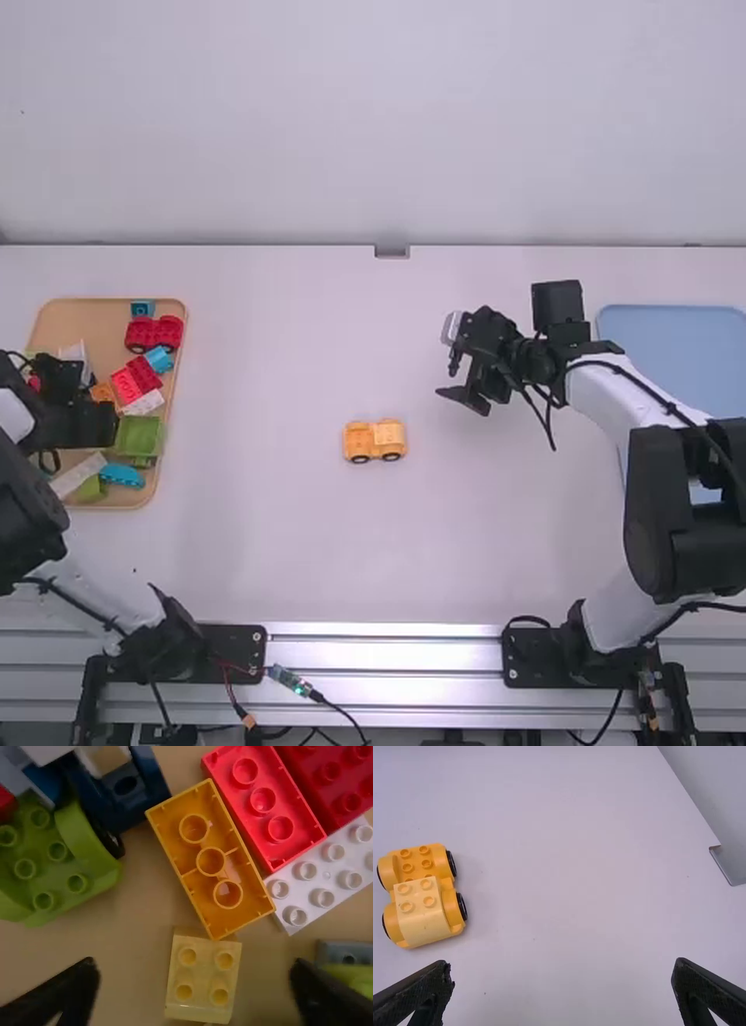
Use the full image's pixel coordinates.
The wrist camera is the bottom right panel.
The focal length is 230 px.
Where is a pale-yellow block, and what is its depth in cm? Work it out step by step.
Location: (422, 924)
Edges: (413, 881), (428, 942)
Size in pixels = sqrt((428 - 413)^2 + (942 - 881)^2) = 63 px
Physical size: about 5.2 cm
Depth = focal length * physical size / size in pixels = 230 * 5.2 / 63 = 19.0 cm
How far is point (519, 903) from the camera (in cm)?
23.6
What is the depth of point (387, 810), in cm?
25.2
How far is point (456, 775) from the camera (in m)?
0.294
